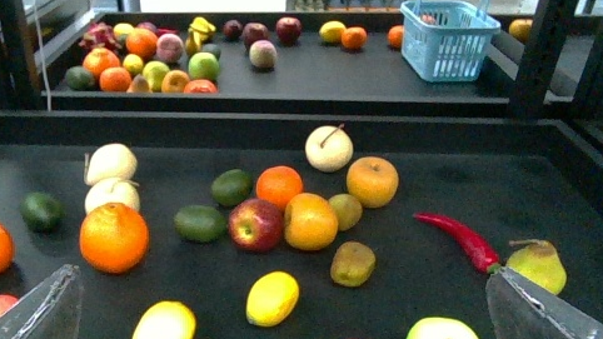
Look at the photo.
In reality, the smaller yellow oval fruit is 2 inches wide.
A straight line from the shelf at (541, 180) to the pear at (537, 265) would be 14 inches long.
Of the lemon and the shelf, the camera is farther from the shelf.
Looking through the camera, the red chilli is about 29 inches away.
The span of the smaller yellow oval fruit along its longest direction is 3 inches.
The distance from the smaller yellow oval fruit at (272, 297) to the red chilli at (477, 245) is 13 inches.
